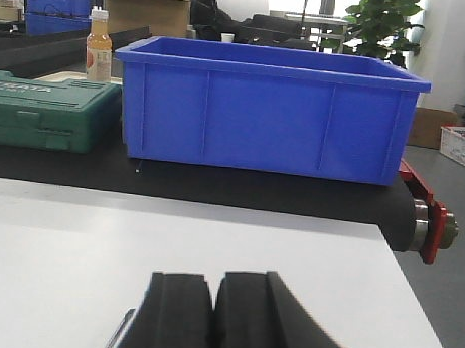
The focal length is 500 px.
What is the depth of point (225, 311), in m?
0.100
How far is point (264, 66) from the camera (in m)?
0.739
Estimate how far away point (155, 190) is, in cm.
78.9
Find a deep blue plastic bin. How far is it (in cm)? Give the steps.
Position in the image: (265, 114)
Endpoints: (123, 93), (412, 124)
Apparent span = √((412 − 123)² + (124 − 93)²) = 291 px
Physical span ≈ 45.2 cm
Distance from the camera = focal length × physical span ÷ apparent span = 500 × 45.2 ÷ 291 = 77.7 cm
